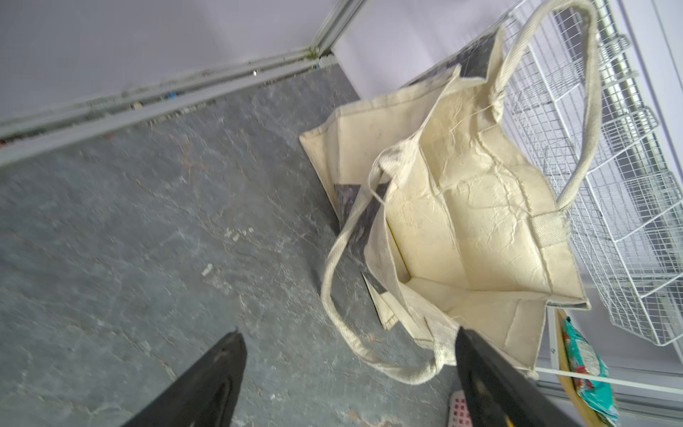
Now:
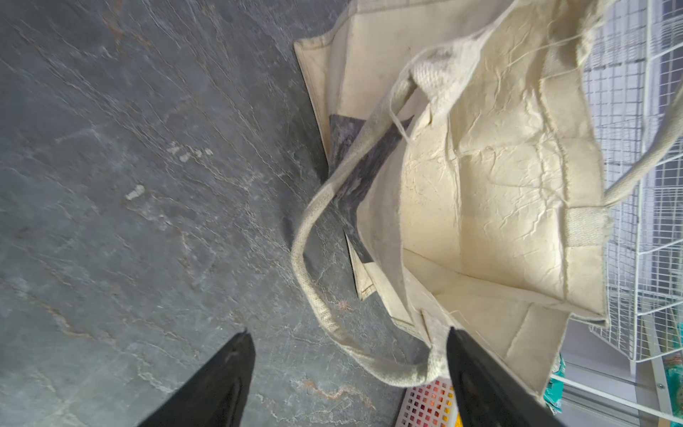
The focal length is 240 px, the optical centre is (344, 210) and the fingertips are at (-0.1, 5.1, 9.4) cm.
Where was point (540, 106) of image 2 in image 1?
[484, 149]
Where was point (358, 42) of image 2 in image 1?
[345, 134]
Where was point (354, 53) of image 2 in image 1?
[344, 141]
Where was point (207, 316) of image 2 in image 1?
[264, 358]
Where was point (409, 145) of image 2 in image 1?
[385, 205]
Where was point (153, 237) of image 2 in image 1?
[221, 300]
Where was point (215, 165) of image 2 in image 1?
[256, 239]
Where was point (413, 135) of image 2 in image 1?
[388, 198]
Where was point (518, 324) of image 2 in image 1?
[511, 318]
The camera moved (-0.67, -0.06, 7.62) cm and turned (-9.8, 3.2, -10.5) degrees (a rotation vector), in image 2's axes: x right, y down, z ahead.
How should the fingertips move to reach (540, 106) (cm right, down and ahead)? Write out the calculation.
In image 1: (484, 149)
Lens distortion: small
Without the rotation = (484, 149) rotated by (9.8, -3.2, 10.5) degrees = (486, 133)
Parallax in x = 486 - 540 = -54 px
Pixels from centre = 486 - 344 = 142 px
Depth = (focal length * move right - pixels from centre * move ahead) / parallax = (240 * (-0.67) - 142 * 7.62) / (-54) = (-160.8 - 1082.04) / (-54) = -1242.84 / (-54) = 23.0 cm
Right of the camera ≈ 18.9 cm
Down from the camera ≈ -9.4 cm
Offset = (right, down, depth) - fingertips = (18.9, -9.4, 23.0) - (-0.1, 5.1, 9.4) = (19.0, -14.5, 13.6) cm
Between the fingers? no
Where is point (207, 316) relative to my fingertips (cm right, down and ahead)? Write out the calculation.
In image 1: (264, 358)
Lens distortion: small
Without the rotation = (264, 358) rotated by (9.8, -3.2, 10.5) degrees = (235, 292)
Parallax in x = 235 - 207 = 28 px
Pixels from centre = 235 - 344 = -109 px
Depth = (focal length * move right - pixels from centre * move ahead) / parallax = (240 * (-0.67) - (-109) * 7.62) / 28 = (-160.8 - (-830.58)) / 28 = 669.78 / 28 = 23.9 cm
Right of the camera ≈ -13.7 cm
Down from the camera ≈ 10.0 cm
Offset = (right, down, depth) - fingertips = (-13.7, 10.0, 23.9) - (-0.1, 5.1, 9.4) = (-13.6, 4.9, 14.5) cm
Between the fingers? no
